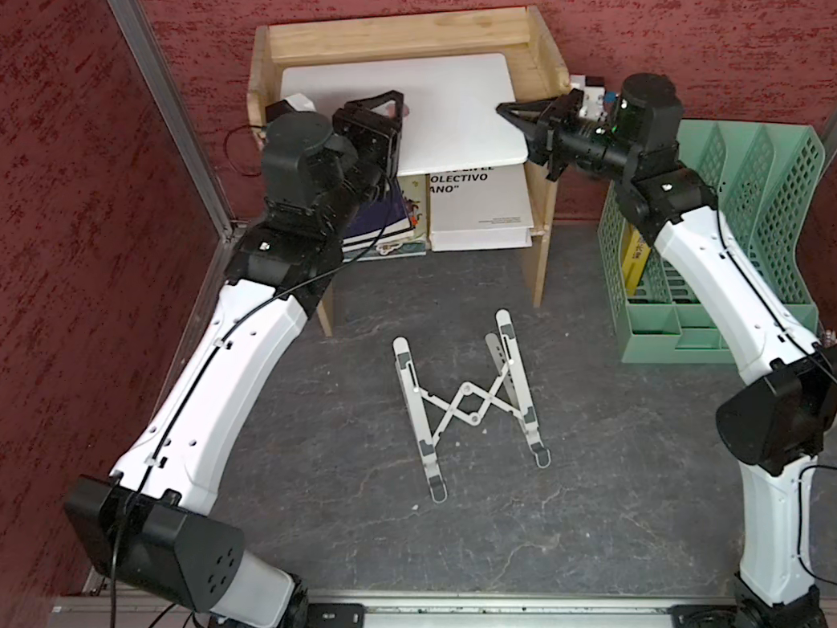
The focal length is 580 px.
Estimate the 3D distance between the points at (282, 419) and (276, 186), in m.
0.57
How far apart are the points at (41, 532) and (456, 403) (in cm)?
56.7
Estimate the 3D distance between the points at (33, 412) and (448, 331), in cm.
61.1
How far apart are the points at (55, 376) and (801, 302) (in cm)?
116.6
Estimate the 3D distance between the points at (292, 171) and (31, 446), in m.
0.57
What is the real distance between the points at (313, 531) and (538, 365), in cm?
44.1
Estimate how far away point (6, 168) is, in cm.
69.3
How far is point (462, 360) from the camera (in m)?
1.02
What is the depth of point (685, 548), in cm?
83.3
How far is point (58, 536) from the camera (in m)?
0.78
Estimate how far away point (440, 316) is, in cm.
108.1
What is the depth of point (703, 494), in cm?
88.3
